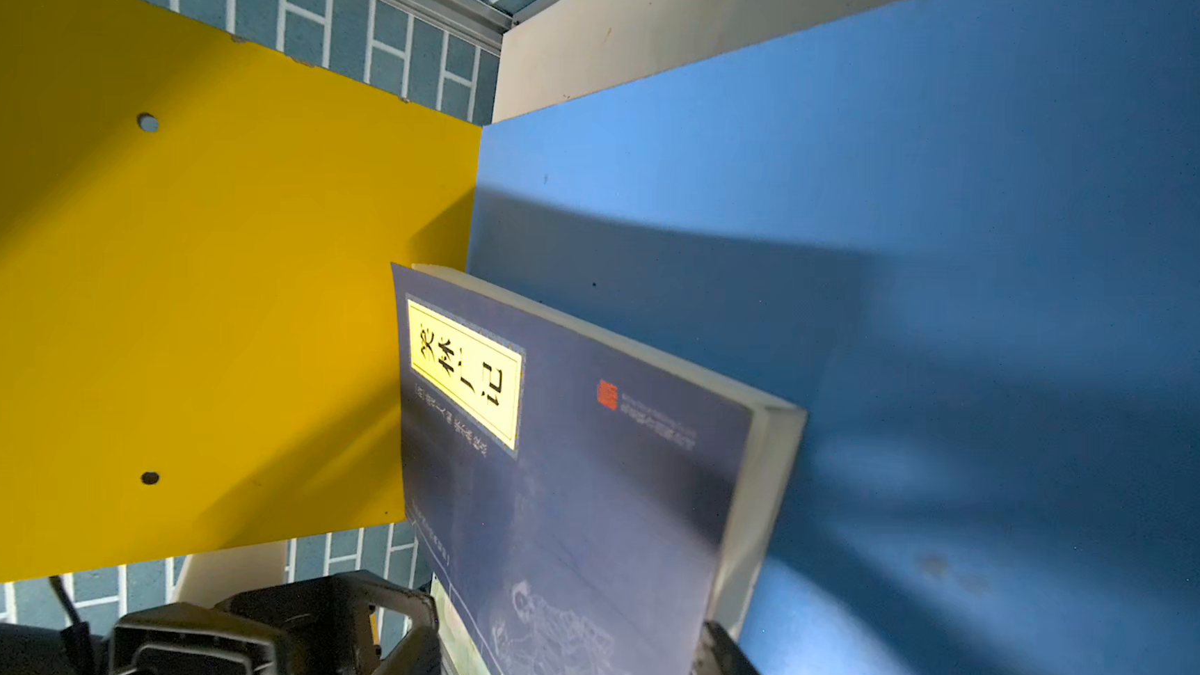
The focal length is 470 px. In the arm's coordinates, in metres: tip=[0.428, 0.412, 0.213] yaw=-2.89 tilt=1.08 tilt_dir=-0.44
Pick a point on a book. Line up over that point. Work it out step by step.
Book: at (596, 463)
Where the gripper would land: (639, 624)
Offset right in the picture ≈ -0.010 m
Offset up in the picture ≈ 0.034 m
Picture right, in the arm's axes = (cos(yaw), sin(yaw)) = (cos(-2.89), sin(-2.89)) = (-0.969, -0.249)
Picture up, in the arm's axes = (-sin(yaw), cos(yaw)) = (0.249, -0.969)
Move = offset right × picture right + offset up × picture up = -0.010 × (-0.969, -0.249) + 0.034 × (0.249, -0.969) = (0.018, -0.030) m
Target = tip + move = (0.428, 0.412) + (0.018, -0.030) = (0.446, 0.382) m
Distance to move = √(0.018² + (-0.030)²) = 0.035 m
Lined up before the move (within 0.02 m)? 0.035 ≥ 0.02, so no
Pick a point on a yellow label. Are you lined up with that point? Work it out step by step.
Yellow label: at (475, 368)
Where the gripper would land: (639, 624)
Offset right in the picture ≈ -0.073 m
Offset up in the picture ≈ 0.064 m
Picture right, in the arm's axes = (cos(yaw), sin(yaw)) = (cos(-2.89), sin(-2.89)) = (-0.969, -0.249)
Picture up, in the arm's axes = (-sin(yaw), cos(yaw)) = (0.249, -0.969)
Move = offset right × picture right + offset up × picture up = -0.073 × (-0.969, -0.249) + 0.064 × (0.249, -0.969) = (0.087, -0.044) m
Target = tip + move = (0.428, 0.412) + (0.087, -0.044) = (0.515, 0.368) m
Distance to move = √(0.087² + (-0.044)²) = 0.097 m
Lined up (within 0.02 m)? 0.097 ≥ 0.02, so no
